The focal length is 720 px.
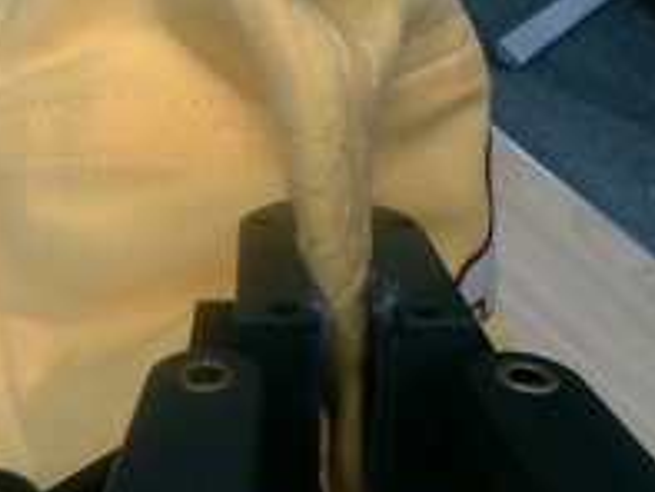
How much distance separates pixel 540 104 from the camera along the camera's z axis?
1466 mm

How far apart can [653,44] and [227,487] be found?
182.2 cm

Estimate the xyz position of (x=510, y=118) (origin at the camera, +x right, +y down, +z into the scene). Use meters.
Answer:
(0.345, -0.246, 1.423)

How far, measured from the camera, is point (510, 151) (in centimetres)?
50.2

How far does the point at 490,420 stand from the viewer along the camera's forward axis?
0.069 meters

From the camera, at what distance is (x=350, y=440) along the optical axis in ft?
0.304

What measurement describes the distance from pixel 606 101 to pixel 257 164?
152.5 centimetres

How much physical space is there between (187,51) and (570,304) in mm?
363

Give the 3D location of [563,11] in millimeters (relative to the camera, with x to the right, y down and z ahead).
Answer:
(500, -503, 1595)

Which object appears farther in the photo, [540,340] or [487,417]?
[540,340]

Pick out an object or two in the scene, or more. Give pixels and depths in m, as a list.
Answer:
- yellow hat (94,164): 0.144 m

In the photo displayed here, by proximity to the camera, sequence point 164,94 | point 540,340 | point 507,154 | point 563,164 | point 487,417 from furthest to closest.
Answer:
point 563,164 → point 507,154 → point 540,340 → point 164,94 → point 487,417

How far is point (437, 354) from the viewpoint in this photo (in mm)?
80

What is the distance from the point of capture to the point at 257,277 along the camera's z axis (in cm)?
8.7

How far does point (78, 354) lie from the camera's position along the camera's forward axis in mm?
152

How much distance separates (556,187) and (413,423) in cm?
44.1

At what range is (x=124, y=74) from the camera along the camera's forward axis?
0.143m

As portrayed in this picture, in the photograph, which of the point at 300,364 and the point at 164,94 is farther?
the point at 164,94
